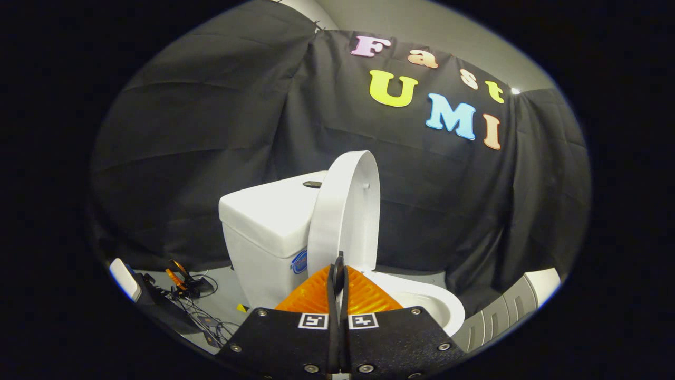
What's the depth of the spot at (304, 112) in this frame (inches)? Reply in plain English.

Along the camera's viewing axis, the spot at (304, 112) is 39.6 in out.

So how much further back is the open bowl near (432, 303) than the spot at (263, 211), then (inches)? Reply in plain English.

The range offset of the open bowl near (432, 303) beyond the spot at (263, 211) is 8.6 in.

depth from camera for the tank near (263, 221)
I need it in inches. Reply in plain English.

Looking through the camera, the tank near (263, 221) is about 6.2 in away.

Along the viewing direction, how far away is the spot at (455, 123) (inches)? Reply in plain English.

Relative to the camera, the spot at (455, 123) sits at a depth of 37.0 in.

